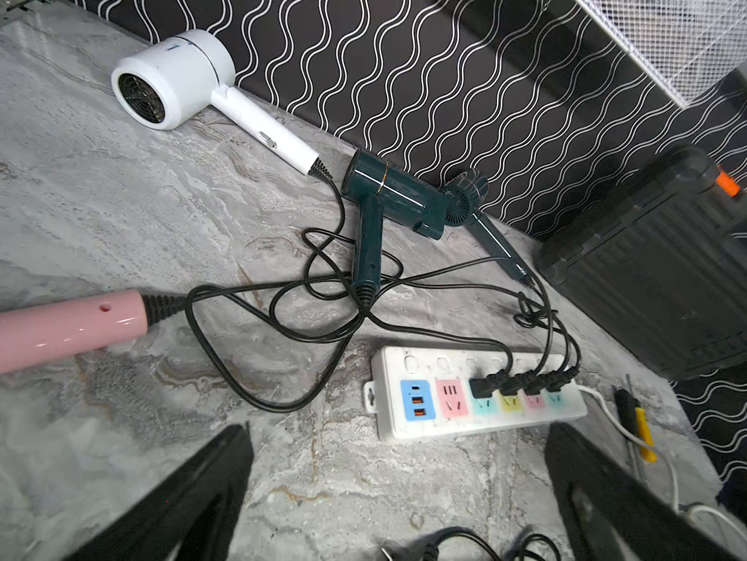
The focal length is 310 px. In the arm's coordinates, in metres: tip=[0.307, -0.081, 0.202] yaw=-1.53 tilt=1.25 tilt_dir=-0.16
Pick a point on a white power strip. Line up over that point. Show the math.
White power strip: at (418, 396)
Where the gripper would land: (258, 511)
Gap right in the image ≈ 0.116 m
Gap up in the image ≈ 0.085 m
Image right, in the arm's axes = (cos(yaw), sin(yaw)) = (cos(-1.53), sin(-1.53)) = (0.041, -0.999)
Image up, in the arm's axes = (-sin(yaw), cos(yaw)) = (0.999, 0.041)
Move = gap right × image right + gap up × image up = 0.116 × (0.041, -0.999) + 0.085 × (0.999, 0.041) = (0.090, -0.112) m
Target = tip + move = (0.307, -0.081) + (0.090, -0.112) = (0.397, -0.193) m
Length of the move = √(0.090² + (-0.112)²) = 0.144 m
Already lined up (within 0.02 m)? 0.144 ≥ 0.02, so no
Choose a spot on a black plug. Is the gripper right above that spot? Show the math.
Black plug: at (483, 386)
Where the gripper would land: (258, 511)
Gap right in the image ≈ 0.186 m
Gap up in the image ≈ 0.102 m
Image right, in the arm's axes = (cos(yaw), sin(yaw)) = (cos(-1.53), sin(-1.53)) = (0.041, -0.999)
Image up, in the arm's axes = (-sin(yaw), cos(yaw)) = (0.999, 0.041)
Move = gap right × image right + gap up × image up = 0.186 × (0.041, -0.999) + 0.102 × (0.999, 0.041) = (0.110, -0.182) m
Target = tip + move = (0.307, -0.081) + (0.110, -0.182) = (0.417, -0.263) m
Length of the move = √(0.110² + (-0.182)²) = 0.213 m
Lined up (within 0.02 m)? 0.213 ≥ 0.02, so no
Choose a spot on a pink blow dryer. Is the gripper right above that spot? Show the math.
Pink blow dryer: at (75, 332)
Where the gripper would land: (258, 511)
Gap right in the image ≈ -0.138 m
Gap up in the image ≈ 0.076 m
Image right, in the arm's axes = (cos(yaw), sin(yaw)) = (cos(-1.53), sin(-1.53)) = (0.041, -0.999)
Image up, in the arm's axes = (-sin(yaw), cos(yaw)) = (0.999, 0.041)
Move = gap right × image right + gap up × image up = -0.138 × (0.041, -0.999) + 0.076 × (0.999, 0.041) = (0.070, 0.141) m
Target = tip + move = (0.307, -0.081) + (0.070, 0.141) = (0.377, 0.060) m
Length of the move = √(0.070² + 0.141²) = 0.157 m
Lined up (within 0.02 m)? 0.157 ≥ 0.02, so no
